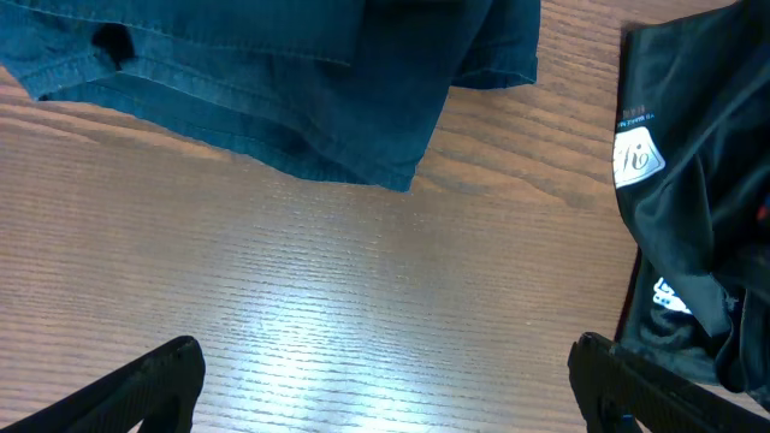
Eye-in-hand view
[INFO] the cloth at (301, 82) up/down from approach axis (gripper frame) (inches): up 2
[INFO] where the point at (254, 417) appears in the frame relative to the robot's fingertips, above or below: below
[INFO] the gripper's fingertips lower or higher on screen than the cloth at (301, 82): lower
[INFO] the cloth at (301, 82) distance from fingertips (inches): 6
